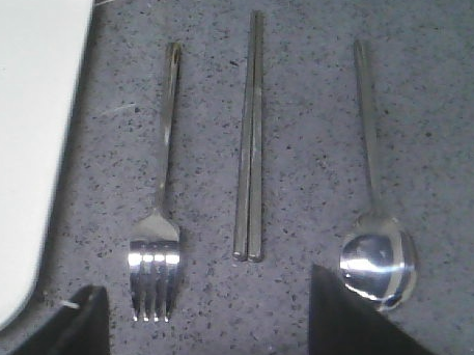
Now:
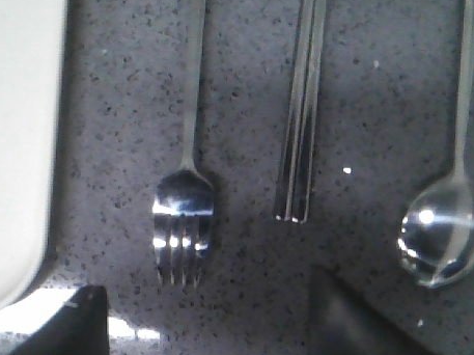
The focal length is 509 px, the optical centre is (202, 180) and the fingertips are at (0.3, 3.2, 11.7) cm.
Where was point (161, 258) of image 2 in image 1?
[135, 292]
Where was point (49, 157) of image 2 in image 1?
[45, 219]
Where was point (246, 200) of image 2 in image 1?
[209, 247]
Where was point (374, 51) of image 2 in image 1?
[302, 141]
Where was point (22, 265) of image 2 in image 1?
[13, 302]
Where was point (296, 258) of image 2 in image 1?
[256, 291]
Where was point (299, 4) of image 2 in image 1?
[242, 114]
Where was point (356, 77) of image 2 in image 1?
[290, 157]
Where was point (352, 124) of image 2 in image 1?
[291, 188]
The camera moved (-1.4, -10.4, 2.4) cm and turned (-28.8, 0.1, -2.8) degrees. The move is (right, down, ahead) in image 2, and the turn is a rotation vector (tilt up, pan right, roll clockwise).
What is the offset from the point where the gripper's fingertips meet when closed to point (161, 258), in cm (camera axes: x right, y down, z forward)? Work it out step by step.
Same point in image 1: (135, 292)
Lens distortion: small
With the camera's turn undone = (135, 292) rotated by (28.8, -0.1, 2.8) degrees = (134, 27)
Disparity in y = 27 − 258 = -231 px
Pixels from centre = 27 − 180 = -153 px
Depth = (focal length × move down − pixels from centre × move ahead) ÷ disparity = (509 × (-10.4) − (-153) × 2.4) ÷ (-231) = (-5293.6 − (-367.2)) ÷ (-231) = -4926.4 ÷ (-231) = 21.3 cm
Right of the camera = (x − centre x) × depth ÷ focal length = (161 − 202) × 21.3 ÷ 509 = -1.7 cm
Down from the camera = (y − centre y) × depth ÷ focal length = (258 − 180) × 21.3 ÷ 509 = 3.3 cm
Offset = (right, down, depth) − fingertips = (-1.7, 3.3, 21.3) − (0.3, 3.2, 11.7) = (-2.0, 0.1, 9.6) cm
Is that point where the fingertips would close? no
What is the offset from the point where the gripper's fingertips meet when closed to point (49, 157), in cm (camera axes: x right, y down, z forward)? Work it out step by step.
Same point in image 1: (45, 219)
Lens distortion: small
With the camera's turn undone = (45, 219) rotated by (28.8, -0.1, 2.8) degrees = (33, -60)
Disparity in y = -60 − 157 = -217 px
Pixels from centre = -60 − 180 = -240 px
Depth = (focal length × move down − pixels from centre × move ahead) ÷ disparity = (509 × (-10.4) − (-240) × 2.4) ÷ (-217) = (-5293.6 − (-576)) ÷ (-217) = -4717.6 ÷ (-217) = 21.7 cm
Right of the camera = (x − centre x) × depth ÷ focal length = (49 − 202) × 21.7 ÷ 509 = -6.5 cm
Down from the camera = (y − centre y) × depth ÷ focal length = (157 − 180) × 21.7 ÷ 509 = -1.0 cm
Offset = (right, down, depth) − fingertips = (-6.5, -1.0, 21.7) − (0.3, 3.2, 11.7) = (-6.8, -4.2, 10.0) cm
Is that point where the fingertips would close? no
